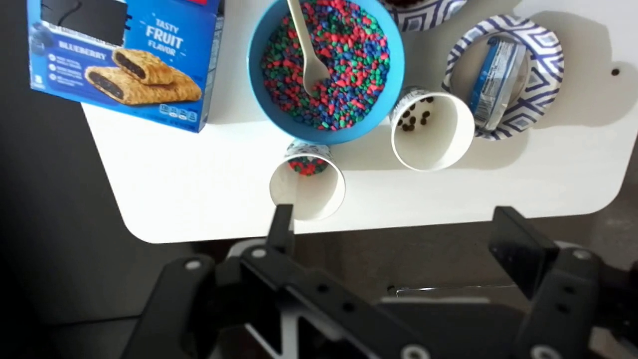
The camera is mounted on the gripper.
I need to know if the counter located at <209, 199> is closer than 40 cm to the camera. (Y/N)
N
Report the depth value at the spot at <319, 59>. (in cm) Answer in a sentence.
Along the camera's viewing axis, the spot at <319, 59> is 43.7 cm out.
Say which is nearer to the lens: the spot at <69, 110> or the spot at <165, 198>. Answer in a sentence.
For the spot at <69, 110> versus the spot at <165, 198>, closer to the camera is the spot at <165, 198>.
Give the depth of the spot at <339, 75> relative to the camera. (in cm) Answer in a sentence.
The camera's distance to the spot at <339, 75> comes out to 44.4 cm.
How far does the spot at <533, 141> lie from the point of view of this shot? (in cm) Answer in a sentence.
From the lens, the spot at <533, 141> is about 51.9 cm away.
